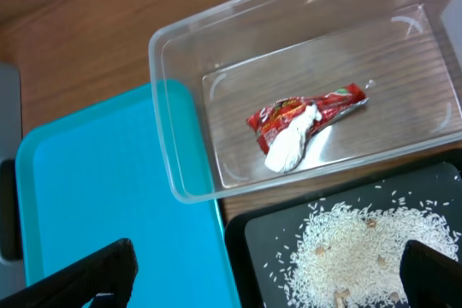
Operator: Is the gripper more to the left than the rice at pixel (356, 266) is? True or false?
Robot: true
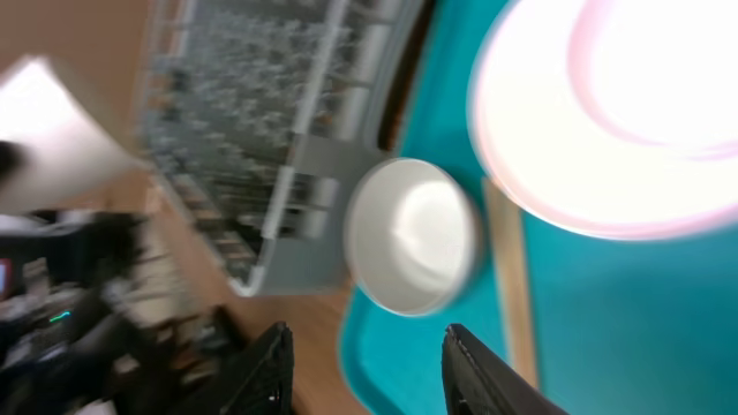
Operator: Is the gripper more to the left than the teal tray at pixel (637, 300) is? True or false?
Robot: true
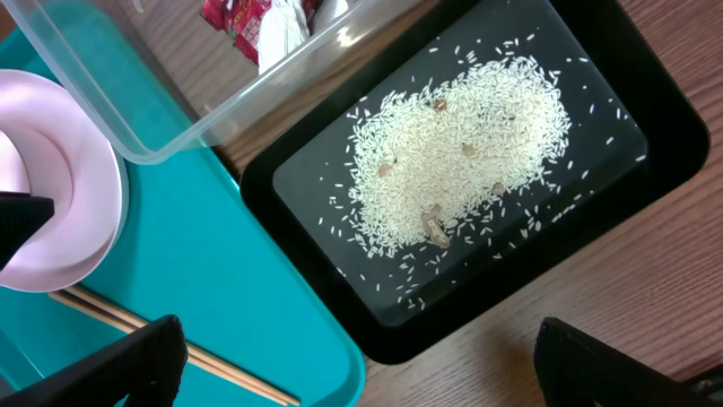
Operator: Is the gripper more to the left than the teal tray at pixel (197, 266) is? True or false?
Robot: false
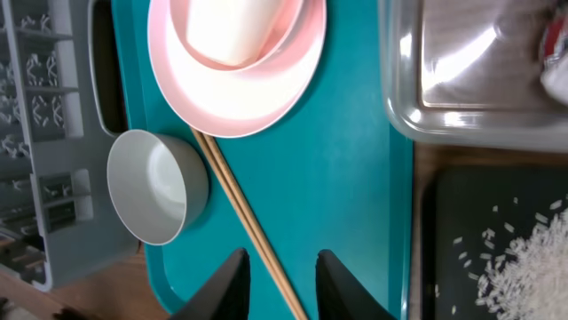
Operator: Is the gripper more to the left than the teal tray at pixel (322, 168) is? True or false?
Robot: true
